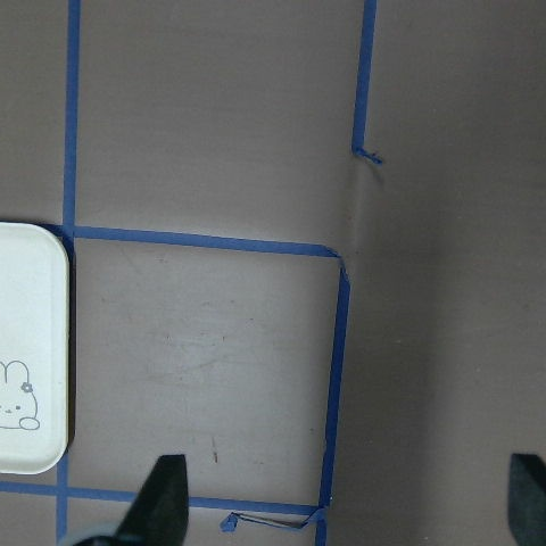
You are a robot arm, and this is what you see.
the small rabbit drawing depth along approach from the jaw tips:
30.0 centimeters
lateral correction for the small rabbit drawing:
Left
